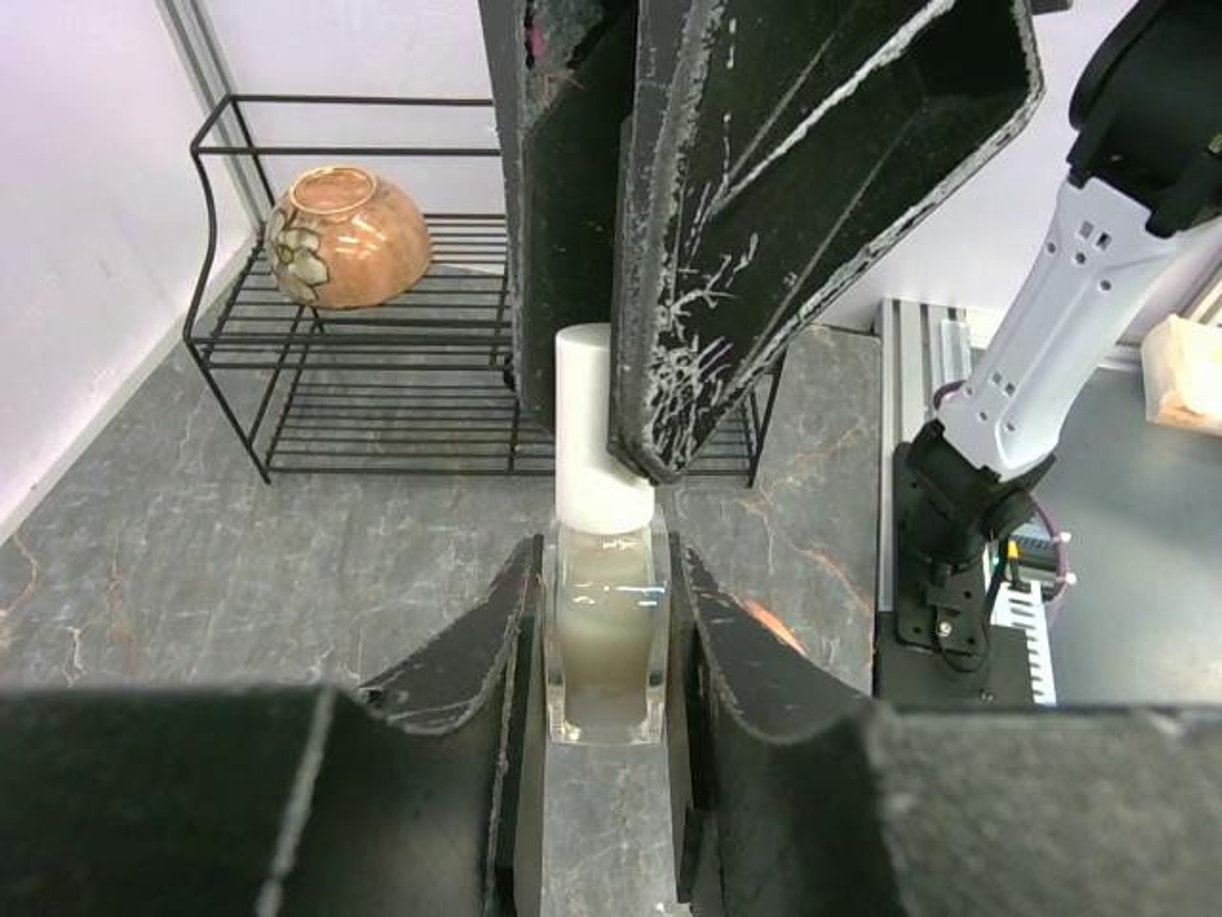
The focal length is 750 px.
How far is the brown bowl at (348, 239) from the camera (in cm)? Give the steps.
True size ≈ 11.9 cm
Edge pixels: (270, 250), (426, 223)
Size in pixels = √((426 - 270)² + (250 - 223)²) = 158 px
Depth = focal length × true size / size in pixels = 750 × 11.9 / 158 = 56.5 cm
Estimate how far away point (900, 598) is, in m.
0.588
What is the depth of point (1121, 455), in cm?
68.9
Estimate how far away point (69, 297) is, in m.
0.669
